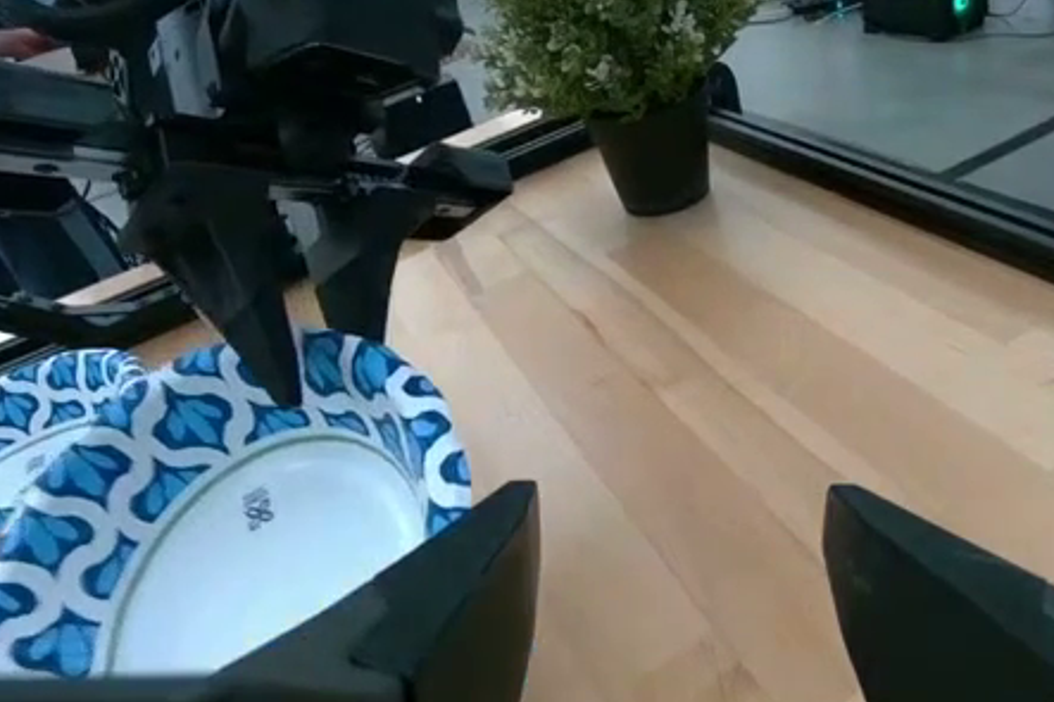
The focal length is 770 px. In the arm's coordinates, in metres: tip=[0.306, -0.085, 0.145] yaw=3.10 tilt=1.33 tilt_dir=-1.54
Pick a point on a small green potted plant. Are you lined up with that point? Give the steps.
Small green potted plant: at (605, 39)
Going straight down, the gripper lands: below the picture
Gap right in the picture ≈ -0.024 m
Gap up in the picture ≈ 0.397 m
Picture right, in the arm's axes = (cos(yaw), sin(yaw)) = (cos(3.10), sin(3.10)) = (-0.999, 0.042)
Picture up, in the arm's axes = (-sin(yaw), cos(yaw)) = (-0.042, -0.999)
Move = gap right × picture right + gap up × picture up = -0.024 × (-0.999, 0.042) + 0.397 × (-0.042, -0.999) = (0.007, -0.398) m
Goal = tip + move = (0.306, -0.085) + (0.007, -0.398) = (0.313, -0.483) m
Length of the move = √(0.007² + (-0.398)²) = 0.398 m
Lined up (within 0.02 m)? 0.398 ≥ 0.02, so no
